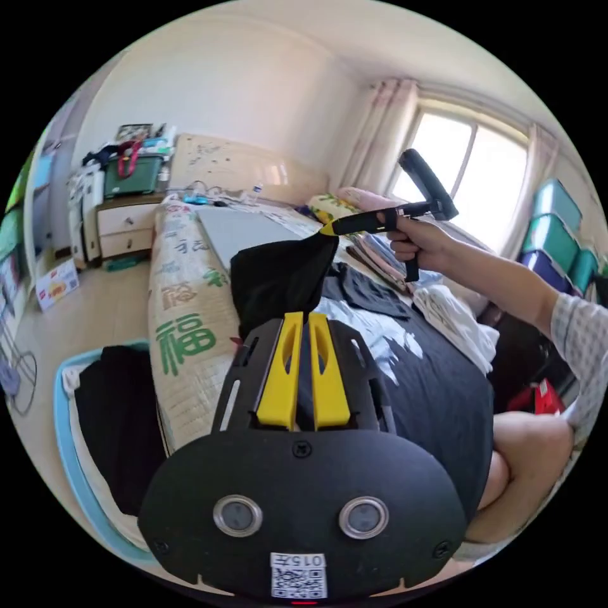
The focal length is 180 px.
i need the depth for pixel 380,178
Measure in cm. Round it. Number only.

184

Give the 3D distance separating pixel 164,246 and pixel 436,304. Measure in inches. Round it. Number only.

42

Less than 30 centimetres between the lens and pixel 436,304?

no

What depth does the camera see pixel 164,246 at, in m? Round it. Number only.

0.50

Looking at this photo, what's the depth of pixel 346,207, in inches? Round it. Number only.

66

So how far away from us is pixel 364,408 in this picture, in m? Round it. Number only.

0.06

